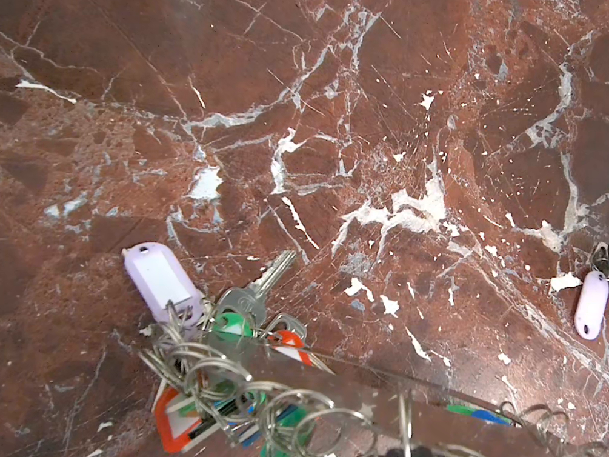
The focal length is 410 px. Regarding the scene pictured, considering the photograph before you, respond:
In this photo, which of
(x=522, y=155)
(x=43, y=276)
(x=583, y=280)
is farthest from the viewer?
(x=522, y=155)

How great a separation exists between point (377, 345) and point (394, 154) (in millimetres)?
118

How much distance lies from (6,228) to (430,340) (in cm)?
22.3

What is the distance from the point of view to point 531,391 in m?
0.232

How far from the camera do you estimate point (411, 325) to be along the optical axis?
0.239m

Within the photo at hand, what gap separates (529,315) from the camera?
246 mm

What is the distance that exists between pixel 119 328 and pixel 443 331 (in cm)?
17.3

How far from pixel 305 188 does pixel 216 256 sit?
62 millimetres

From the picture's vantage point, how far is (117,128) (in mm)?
259

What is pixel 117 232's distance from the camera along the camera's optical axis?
0.797ft

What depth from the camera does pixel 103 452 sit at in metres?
0.214

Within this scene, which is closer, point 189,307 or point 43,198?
point 189,307

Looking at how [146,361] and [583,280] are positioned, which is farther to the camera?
[583,280]

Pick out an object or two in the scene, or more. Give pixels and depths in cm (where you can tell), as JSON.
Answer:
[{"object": "keyring", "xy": [268, 390]}, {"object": "pale lilac tag", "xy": [592, 306], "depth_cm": 24.9}]

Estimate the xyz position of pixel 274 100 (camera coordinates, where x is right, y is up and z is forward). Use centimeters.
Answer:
(-1.5, 7.5, 27.3)

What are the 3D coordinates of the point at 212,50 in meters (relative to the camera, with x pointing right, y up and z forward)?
(-0.052, 0.103, 0.279)

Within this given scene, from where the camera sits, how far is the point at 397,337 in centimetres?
23.7

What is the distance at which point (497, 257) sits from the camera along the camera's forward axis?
0.256 meters
